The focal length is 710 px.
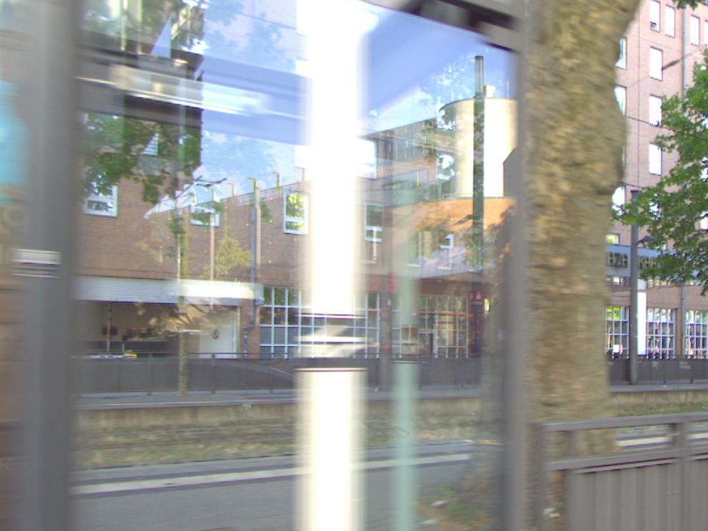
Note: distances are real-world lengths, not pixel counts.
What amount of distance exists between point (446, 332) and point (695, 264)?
12.5 metres

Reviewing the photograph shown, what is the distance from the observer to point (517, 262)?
240 centimetres

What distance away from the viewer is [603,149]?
483 cm

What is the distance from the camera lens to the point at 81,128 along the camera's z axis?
5.79ft

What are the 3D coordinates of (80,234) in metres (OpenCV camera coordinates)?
(-0.65, -0.07, 1.76)

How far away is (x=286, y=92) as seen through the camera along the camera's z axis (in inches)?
76.2

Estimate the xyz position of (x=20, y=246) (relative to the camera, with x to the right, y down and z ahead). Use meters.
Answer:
(-0.73, -0.04, 1.63)

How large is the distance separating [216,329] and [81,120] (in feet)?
94.8

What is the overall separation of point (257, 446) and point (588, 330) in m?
6.17

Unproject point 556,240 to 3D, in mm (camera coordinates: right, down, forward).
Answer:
(1386, -158, 4744)

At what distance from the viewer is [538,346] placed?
4705 millimetres

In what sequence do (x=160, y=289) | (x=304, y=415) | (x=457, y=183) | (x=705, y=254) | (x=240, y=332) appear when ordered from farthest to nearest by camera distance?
1. (x=240, y=332)
2. (x=705, y=254)
3. (x=457, y=183)
4. (x=304, y=415)
5. (x=160, y=289)

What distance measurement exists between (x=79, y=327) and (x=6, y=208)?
1.08 ft

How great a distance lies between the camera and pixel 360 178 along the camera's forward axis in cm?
216

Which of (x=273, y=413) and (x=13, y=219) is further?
(x=273, y=413)

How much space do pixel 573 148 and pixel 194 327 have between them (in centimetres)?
2743

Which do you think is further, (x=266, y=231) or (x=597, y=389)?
(x=266, y=231)

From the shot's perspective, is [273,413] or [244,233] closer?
[273,413]

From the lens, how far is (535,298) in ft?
15.7

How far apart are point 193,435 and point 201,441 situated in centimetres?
63

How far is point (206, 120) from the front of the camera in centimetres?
376

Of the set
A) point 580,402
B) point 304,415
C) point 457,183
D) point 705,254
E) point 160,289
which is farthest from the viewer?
point 705,254

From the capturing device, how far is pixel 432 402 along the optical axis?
15.5m
